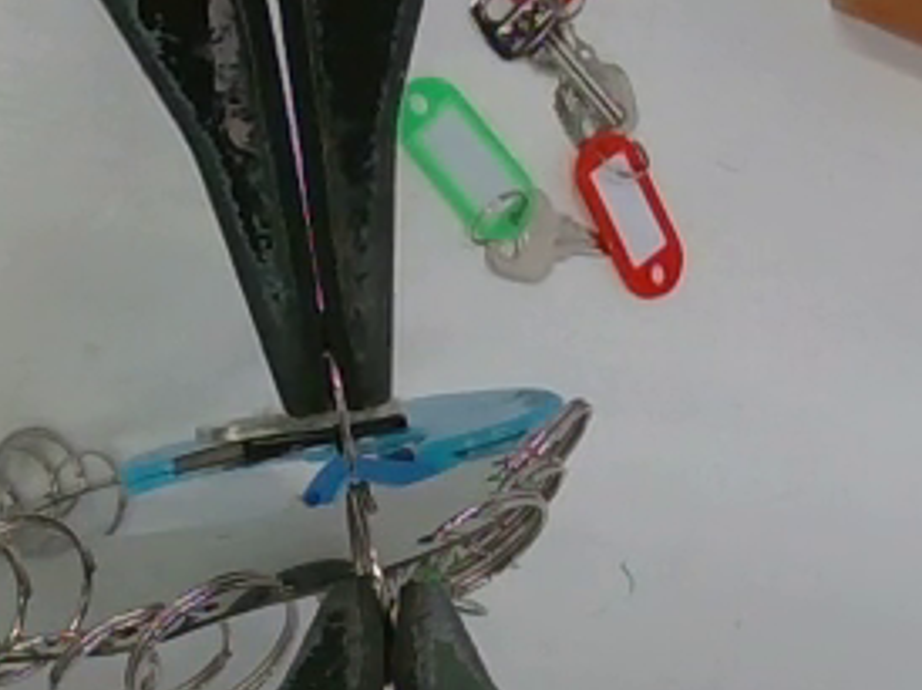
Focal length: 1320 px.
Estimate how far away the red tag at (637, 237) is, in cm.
36.1
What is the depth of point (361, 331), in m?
0.14
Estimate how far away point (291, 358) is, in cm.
13.7
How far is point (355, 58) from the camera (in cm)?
11.1
